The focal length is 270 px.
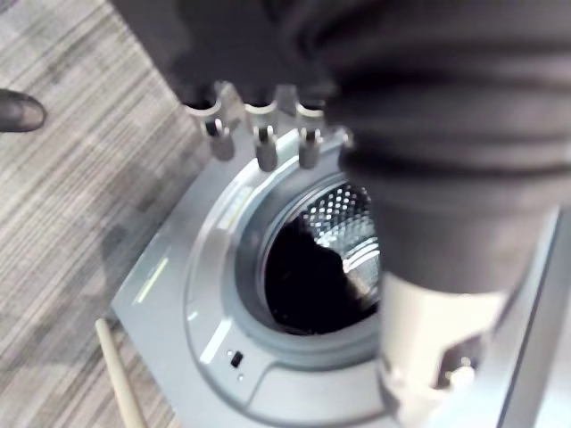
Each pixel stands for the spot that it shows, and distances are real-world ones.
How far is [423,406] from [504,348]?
0.149 meters

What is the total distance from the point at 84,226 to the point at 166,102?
310 mm

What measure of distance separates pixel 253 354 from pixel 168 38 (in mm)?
300

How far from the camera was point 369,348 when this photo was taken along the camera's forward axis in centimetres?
23.0

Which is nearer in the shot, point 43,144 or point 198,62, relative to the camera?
point 198,62

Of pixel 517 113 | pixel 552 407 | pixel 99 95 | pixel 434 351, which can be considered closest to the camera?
pixel 517 113

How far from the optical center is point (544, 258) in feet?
0.608

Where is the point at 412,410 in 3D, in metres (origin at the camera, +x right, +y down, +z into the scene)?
(0.033, 0.053, 0.074)

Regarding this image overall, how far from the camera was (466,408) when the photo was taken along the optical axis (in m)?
0.170

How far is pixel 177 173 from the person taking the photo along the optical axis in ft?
2.097

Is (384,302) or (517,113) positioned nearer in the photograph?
(517,113)

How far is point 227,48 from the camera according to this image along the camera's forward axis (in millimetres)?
66

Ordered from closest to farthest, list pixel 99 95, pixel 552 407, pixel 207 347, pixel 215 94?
pixel 215 94
pixel 552 407
pixel 207 347
pixel 99 95

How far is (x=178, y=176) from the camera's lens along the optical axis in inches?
25.27

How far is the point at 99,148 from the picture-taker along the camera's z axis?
53.2 centimetres

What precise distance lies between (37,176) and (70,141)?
0.082m

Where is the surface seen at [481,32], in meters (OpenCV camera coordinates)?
(0.027, -0.027, 0.039)

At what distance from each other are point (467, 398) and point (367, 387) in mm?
70

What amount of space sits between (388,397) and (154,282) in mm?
506

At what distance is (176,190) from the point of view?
0.643 m

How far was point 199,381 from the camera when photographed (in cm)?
31.5

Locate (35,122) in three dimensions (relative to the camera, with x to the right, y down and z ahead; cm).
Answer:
(-44.3, -16.6, 46.2)

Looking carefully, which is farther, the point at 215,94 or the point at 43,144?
the point at 43,144
